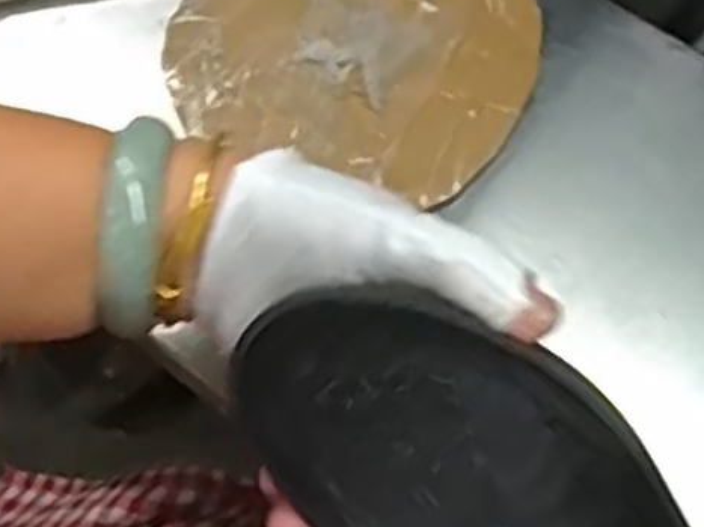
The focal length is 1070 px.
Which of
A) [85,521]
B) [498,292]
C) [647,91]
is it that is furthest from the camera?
[85,521]

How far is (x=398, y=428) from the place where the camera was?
0.289 metres

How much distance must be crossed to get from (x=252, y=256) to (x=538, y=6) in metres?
0.223

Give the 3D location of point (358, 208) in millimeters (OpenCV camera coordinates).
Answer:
(2, -15, 294)

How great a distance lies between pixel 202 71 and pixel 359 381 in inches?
8.66

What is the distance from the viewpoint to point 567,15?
472 millimetres

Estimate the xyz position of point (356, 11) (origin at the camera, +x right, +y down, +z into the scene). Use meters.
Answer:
(0.002, -0.112, 0.465)

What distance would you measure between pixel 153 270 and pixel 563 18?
0.792ft

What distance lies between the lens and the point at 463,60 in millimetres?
455

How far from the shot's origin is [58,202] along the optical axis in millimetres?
319

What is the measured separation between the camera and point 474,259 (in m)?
0.277

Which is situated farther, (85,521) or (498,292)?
(85,521)

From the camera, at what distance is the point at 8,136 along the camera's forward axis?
32.0 centimetres

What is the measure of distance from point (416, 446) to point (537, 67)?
22.4 centimetres

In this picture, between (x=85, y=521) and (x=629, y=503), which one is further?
(x=85, y=521)

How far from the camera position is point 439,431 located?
0.289 meters

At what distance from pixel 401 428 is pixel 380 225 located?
0.179 ft

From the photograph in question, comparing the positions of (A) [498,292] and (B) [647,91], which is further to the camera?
(B) [647,91]

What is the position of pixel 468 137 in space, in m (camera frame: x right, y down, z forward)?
(0.049, -0.053, 0.443)

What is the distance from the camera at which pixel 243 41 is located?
46.4 cm

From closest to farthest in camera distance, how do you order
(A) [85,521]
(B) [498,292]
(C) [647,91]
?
(B) [498,292] → (C) [647,91] → (A) [85,521]

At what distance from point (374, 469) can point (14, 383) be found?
23.09 inches

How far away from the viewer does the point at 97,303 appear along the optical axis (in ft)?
1.082
